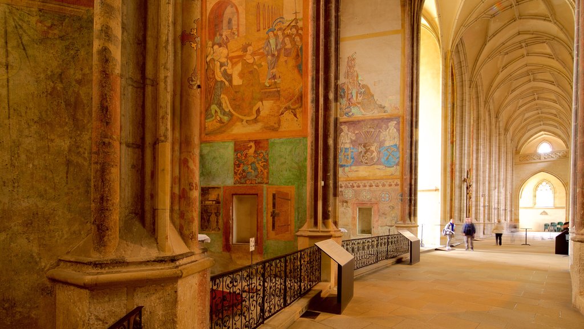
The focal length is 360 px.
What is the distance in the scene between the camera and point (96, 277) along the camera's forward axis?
2418mm

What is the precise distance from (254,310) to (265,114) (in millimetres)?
4805

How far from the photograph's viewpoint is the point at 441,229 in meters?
18.4

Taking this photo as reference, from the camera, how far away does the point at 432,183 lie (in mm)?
18766

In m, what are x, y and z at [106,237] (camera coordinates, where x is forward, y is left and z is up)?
(2.61, 1.32, -0.52)

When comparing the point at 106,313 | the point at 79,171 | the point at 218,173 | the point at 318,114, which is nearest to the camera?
the point at 106,313

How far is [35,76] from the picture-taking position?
2926 millimetres

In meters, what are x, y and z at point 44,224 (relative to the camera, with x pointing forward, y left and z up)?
(2.89, 1.96, -0.47)

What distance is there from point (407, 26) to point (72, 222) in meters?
14.2

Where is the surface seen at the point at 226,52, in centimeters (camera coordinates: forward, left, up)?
(938, 170, 287)

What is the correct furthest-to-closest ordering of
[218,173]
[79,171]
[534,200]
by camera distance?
[534,200] → [218,173] → [79,171]

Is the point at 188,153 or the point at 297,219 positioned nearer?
the point at 188,153

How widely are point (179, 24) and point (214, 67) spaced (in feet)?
21.1

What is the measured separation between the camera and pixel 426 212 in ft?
61.4

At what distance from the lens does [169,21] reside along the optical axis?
3064 mm

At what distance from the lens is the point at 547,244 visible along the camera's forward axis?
798 inches

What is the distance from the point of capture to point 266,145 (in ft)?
28.6

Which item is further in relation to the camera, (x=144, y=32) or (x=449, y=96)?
(x=449, y=96)

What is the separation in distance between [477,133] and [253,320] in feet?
94.3

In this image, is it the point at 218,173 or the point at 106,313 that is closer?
the point at 106,313

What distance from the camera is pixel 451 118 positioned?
77.9ft

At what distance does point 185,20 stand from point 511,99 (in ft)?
136

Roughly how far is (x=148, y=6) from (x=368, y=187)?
12.3m
